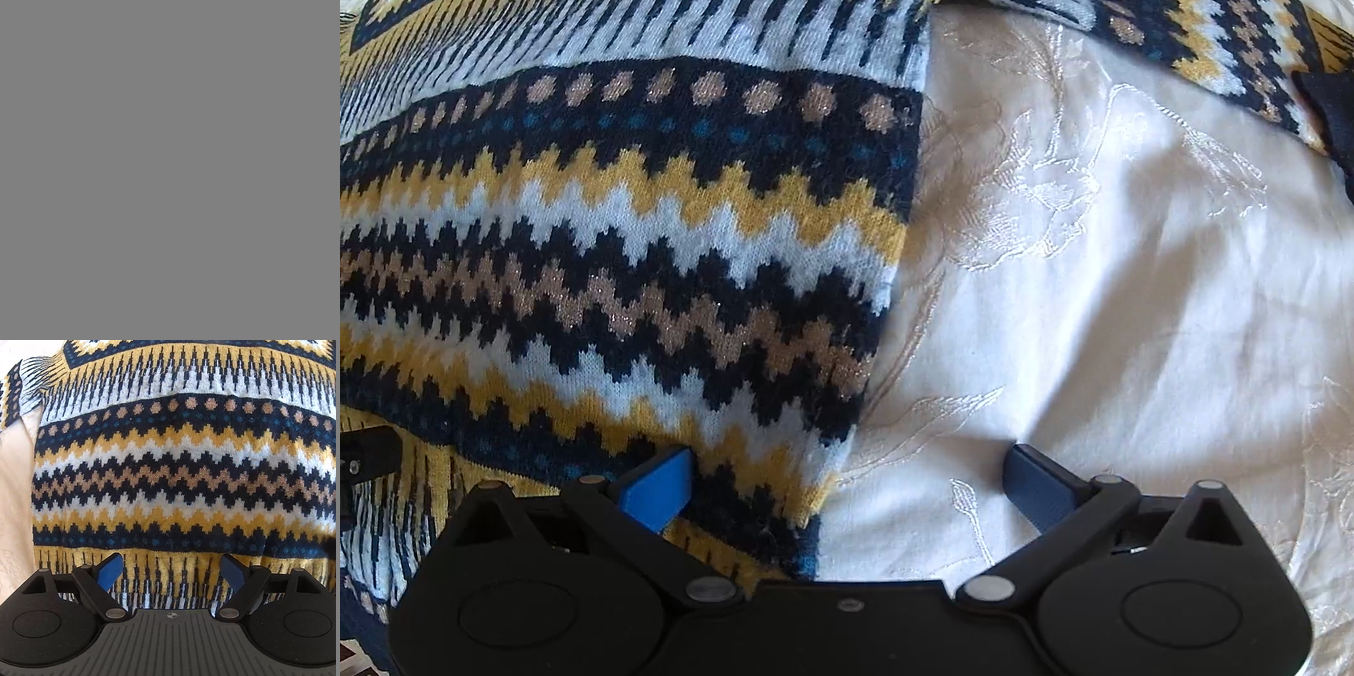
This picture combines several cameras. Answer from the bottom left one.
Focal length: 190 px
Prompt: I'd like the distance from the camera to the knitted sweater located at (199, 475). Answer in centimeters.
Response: 15.2cm

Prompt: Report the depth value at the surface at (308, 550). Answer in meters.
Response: 0.132m

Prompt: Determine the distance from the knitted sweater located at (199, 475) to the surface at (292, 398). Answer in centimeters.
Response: 12.3cm

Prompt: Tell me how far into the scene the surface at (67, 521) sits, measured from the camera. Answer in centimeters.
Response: 17.0cm

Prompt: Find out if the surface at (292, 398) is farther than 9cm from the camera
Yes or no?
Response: yes

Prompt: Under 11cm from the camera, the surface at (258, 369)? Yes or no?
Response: no

